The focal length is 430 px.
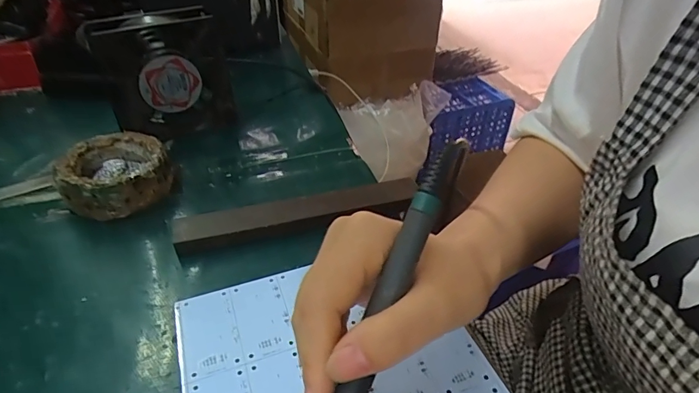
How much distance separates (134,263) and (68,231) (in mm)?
79

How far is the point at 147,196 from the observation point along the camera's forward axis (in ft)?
1.245

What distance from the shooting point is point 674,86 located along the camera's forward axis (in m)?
0.191

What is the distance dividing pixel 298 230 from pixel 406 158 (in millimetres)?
501

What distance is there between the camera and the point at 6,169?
1.721 ft

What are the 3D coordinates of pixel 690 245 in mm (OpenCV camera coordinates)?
(132, 19, 168)

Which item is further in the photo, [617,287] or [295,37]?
[295,37]

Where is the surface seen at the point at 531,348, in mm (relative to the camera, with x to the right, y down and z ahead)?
(166, 139, 397)

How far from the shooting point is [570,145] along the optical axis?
30.2 centimetres

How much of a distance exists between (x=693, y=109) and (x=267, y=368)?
244mm

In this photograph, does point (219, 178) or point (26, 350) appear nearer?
point (26, 350)

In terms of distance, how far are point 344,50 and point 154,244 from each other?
0.681 metres

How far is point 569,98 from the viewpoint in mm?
299

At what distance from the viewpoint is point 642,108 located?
20.5 centimetres

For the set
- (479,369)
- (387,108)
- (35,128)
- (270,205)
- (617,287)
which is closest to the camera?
(617,287)

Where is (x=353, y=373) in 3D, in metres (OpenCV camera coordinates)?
(0.002, 0.066, 0.163)

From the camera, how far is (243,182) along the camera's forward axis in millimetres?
416

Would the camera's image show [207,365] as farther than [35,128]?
No

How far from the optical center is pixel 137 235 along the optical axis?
36.3cm

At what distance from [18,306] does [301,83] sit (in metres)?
0.383

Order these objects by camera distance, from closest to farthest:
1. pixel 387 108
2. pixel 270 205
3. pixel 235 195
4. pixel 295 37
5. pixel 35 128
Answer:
pixel 270 205 < pixel 235 195 < pixel 35 128 < pixel 387 108 < pixel 295 37

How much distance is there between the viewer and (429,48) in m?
1.008

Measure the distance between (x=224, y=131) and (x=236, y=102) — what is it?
42mm
